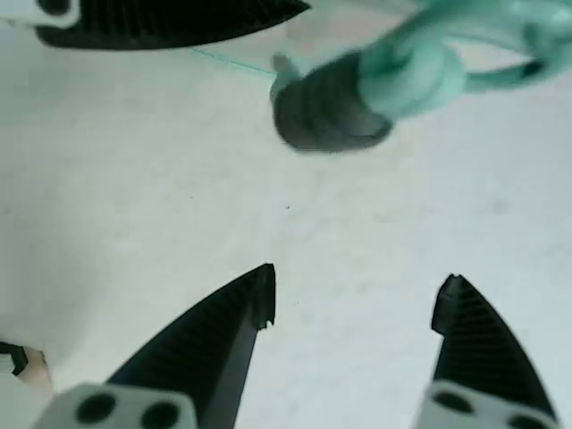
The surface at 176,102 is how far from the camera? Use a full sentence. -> In camera coordinates, the surface at 176,102 has a depth of 240 millimetres.
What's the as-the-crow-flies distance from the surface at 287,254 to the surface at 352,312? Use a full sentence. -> The estimated distance from the surface at 352,312 to the surface at 287,254 is 72 millimetres.
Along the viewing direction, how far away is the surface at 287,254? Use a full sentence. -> The surface at 287,254 has a depth from the camera of 280 millimetres.
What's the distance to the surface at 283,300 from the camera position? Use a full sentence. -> In this image, the depth of the surface at 283,300 is roughly 285 millimetres.
